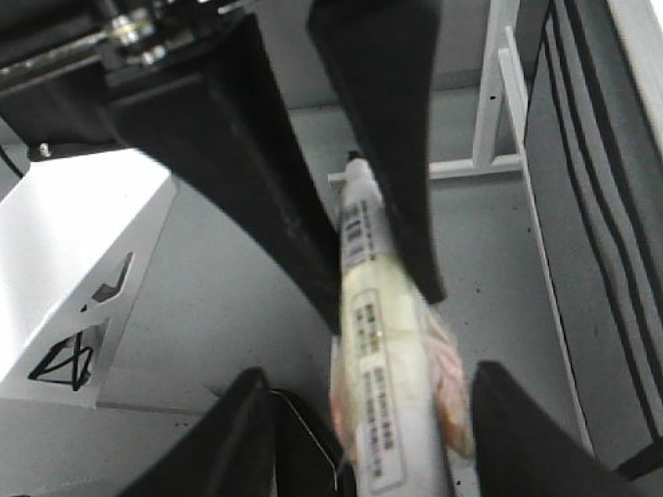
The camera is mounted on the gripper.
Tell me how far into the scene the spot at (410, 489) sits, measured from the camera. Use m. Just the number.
0.093
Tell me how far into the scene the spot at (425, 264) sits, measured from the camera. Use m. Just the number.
0.133
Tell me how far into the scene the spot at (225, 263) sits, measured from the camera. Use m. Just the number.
1.268
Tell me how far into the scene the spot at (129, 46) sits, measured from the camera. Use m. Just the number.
0.104
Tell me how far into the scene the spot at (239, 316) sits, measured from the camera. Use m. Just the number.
1.211
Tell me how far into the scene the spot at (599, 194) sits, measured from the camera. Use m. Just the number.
0.497
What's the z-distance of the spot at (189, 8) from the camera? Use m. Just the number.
0.106
